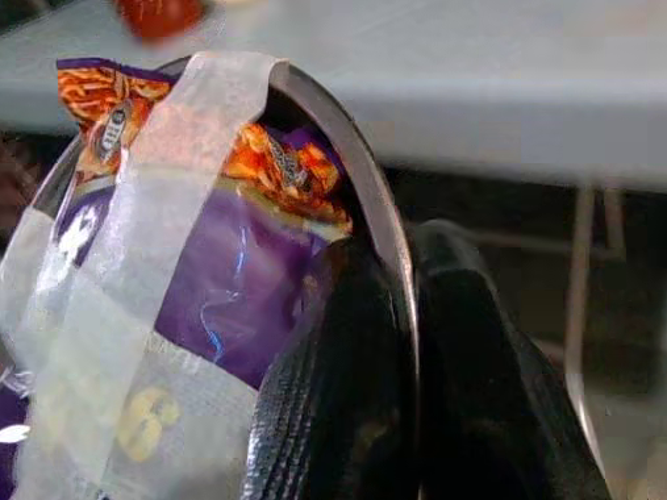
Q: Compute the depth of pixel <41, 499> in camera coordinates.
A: Pixel <41, 499> sits about 11.9 cm away.
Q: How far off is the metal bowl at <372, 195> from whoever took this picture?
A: Approximately 9.5 cm.
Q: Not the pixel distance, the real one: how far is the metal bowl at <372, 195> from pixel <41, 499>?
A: The distance is about 9.7 cm.
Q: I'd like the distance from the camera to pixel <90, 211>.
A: Its depth is about 13.5 cm.
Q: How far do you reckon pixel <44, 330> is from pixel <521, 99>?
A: Around 17.5 cm, point to point.
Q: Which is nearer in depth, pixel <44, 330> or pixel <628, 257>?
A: Pixel <44, 330> sits closer.
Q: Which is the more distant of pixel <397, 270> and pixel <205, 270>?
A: It would be pixel <205, 270>.
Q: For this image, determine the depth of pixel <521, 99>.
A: I'd say 19.7 cm.
